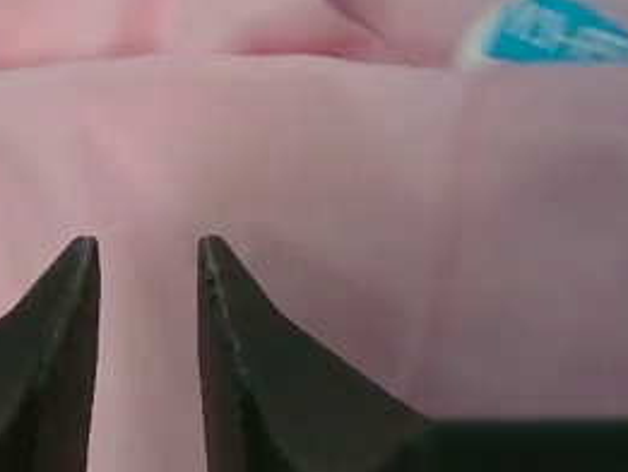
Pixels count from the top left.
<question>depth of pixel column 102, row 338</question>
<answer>7.3 in</answer>
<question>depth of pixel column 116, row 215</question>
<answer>7.1 in</answer>
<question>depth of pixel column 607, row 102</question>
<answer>5.7 in</answer>
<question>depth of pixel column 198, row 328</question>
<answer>6.3 in</answer>
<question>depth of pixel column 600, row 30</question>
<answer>5.8 in</answer>
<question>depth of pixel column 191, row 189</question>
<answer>6.8 in</answer>
